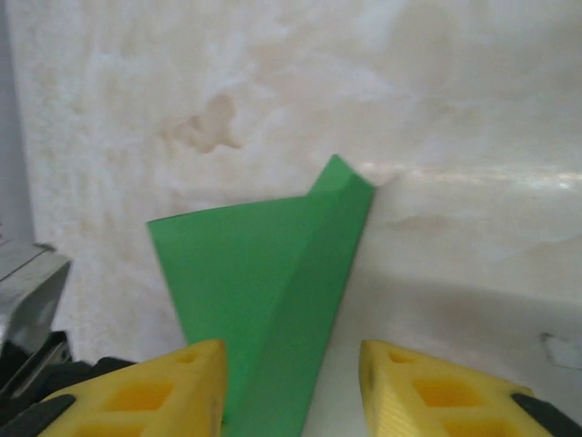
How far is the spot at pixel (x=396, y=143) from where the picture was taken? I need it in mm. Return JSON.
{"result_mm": 109}
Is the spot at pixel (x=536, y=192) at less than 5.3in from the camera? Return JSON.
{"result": true}
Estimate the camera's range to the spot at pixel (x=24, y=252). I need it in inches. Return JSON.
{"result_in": 5.1}
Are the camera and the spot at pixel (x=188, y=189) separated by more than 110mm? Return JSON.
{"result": true}
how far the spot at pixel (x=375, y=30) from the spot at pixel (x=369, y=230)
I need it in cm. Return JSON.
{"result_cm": 6.3}
